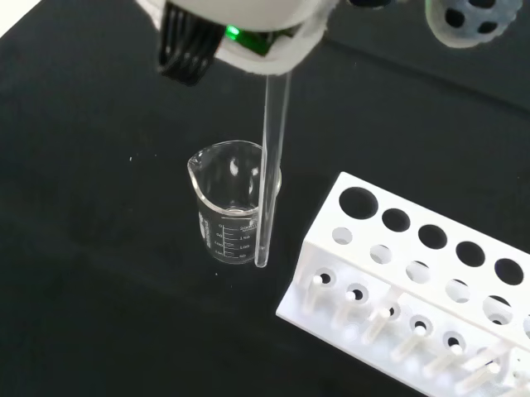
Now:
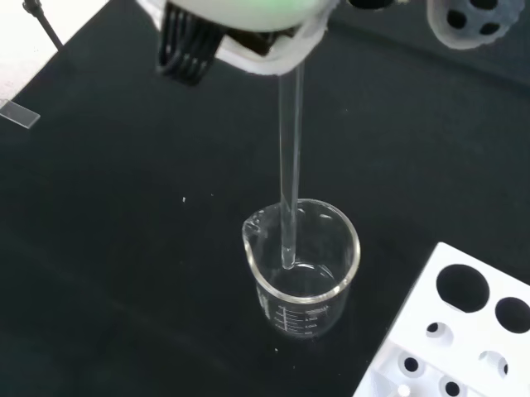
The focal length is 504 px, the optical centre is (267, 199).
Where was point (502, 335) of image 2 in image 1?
[387, 233]
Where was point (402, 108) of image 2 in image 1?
[315, 86]
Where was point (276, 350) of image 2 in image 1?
[216, 274]
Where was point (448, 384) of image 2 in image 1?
[354, 290]
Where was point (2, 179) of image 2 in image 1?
out of view
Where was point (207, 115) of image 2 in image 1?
[148, 89]
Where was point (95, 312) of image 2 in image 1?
[54, 252]
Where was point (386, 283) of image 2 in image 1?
[304, 219]
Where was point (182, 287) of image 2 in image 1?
[132, 229]
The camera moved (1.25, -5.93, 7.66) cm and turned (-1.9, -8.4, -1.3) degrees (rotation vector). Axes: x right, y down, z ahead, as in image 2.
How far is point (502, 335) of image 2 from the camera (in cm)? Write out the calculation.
Match in image 1: (387, 233)
Lens distortion: small
Without the rotation = (387, 233) rotated by (1.9, 8.4, 1.3) degrees = (468, 221)
Parallax in y = 221 − 335 = -114 px
Pixels from centre = 221 − 199 = 22 px
Depth = (focal length × move down − pixels from centre × move ahead) ÷ parallax = (504 × (-5.93) − 22 × 7.66) ÷ (-114) = (-2988.72 − 168.52) ÷ (-114) = -3157.24 ÷ (-114) = 27.7 cm
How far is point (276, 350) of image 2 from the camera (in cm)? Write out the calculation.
Match in image 1: (216, 274)
Lens distortion: small
Without the rotation = (216, 274) rotated by (1.9, 8.4, 1.3) degrees = (289, 256)
Parallax in y = 256 − 350 = -94 px
Pixels from centre = 256 − 199 = 57 px
Depth = (focal length × move down − pixels from centre × move ahead) ÷ parallax = (504 × (-5.93) − 57 × 7.66) ÷ (-94) = (-2988.72 − 436.62) ÷ (-94) = -3425.34 ÷ (-94) = 36.4 cm
